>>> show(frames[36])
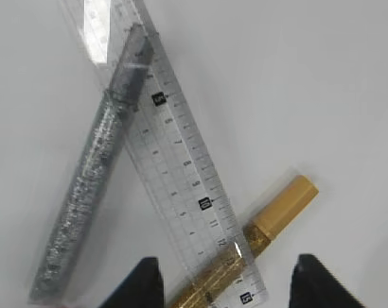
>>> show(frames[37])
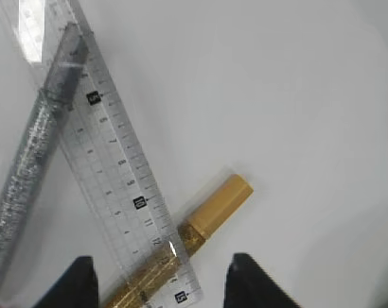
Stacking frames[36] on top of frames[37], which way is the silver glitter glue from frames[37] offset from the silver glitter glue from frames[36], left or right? left
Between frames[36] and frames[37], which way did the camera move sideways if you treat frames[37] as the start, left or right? left
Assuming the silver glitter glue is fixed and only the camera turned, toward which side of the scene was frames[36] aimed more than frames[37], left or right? left
